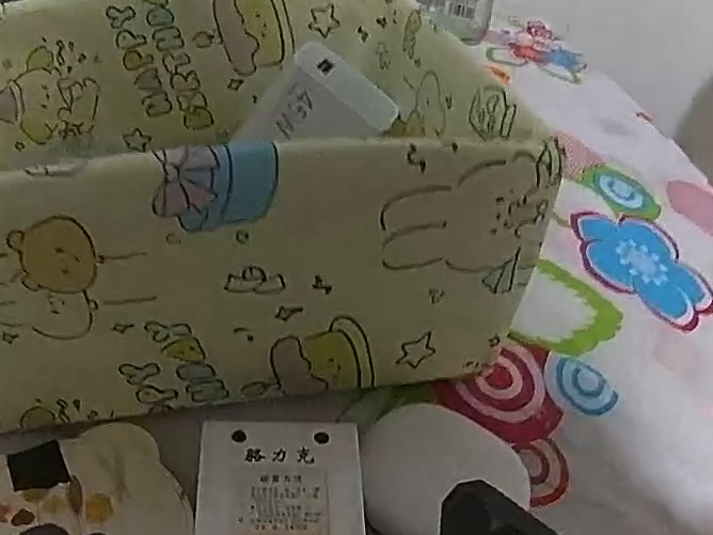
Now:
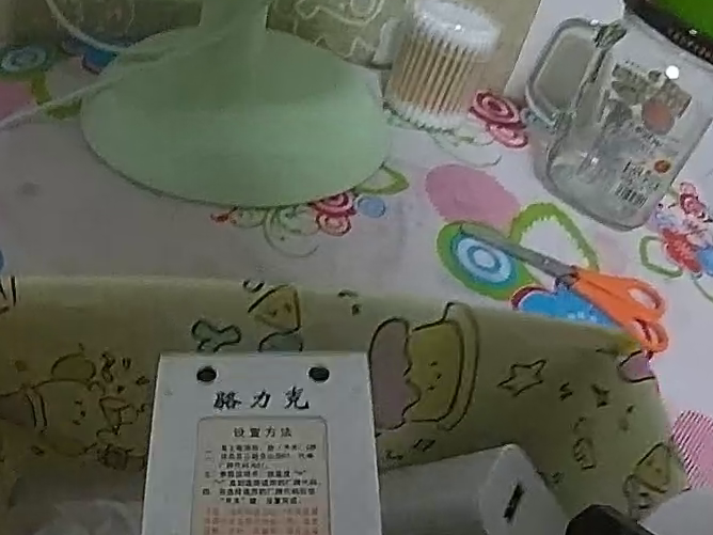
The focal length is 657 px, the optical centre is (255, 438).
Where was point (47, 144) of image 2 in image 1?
hidden
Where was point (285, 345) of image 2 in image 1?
[165, 17]
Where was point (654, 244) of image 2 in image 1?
[500, 51]
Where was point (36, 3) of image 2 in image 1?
out of view
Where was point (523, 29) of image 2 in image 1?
out of view
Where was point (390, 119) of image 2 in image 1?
hidden
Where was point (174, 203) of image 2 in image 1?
hidden
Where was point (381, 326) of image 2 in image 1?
out of view
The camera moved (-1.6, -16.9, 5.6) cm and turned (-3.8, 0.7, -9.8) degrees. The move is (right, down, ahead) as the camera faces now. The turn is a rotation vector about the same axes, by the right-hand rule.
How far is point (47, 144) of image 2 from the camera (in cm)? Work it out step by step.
In image 1: hidden, so can't triangulate
Depth by eye: about 31.7 cm
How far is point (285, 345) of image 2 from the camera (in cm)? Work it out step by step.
In image 1: (165, 17)
Lens distortion: too large to triangulate
Depth by eye: about 15.9 cm
